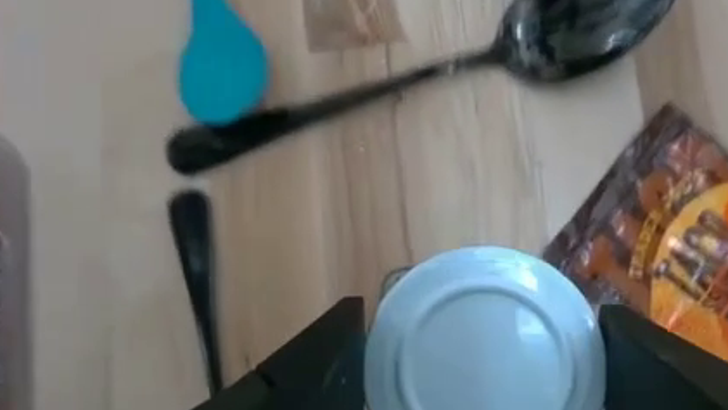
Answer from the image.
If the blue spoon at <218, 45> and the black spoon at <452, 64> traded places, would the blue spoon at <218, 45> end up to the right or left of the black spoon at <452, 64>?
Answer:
right
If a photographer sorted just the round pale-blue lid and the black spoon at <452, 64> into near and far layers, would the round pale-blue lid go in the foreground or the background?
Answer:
the foreground
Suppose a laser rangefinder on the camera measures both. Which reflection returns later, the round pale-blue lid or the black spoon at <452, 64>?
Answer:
the black spoon
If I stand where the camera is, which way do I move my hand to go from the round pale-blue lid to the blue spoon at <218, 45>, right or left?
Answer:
left
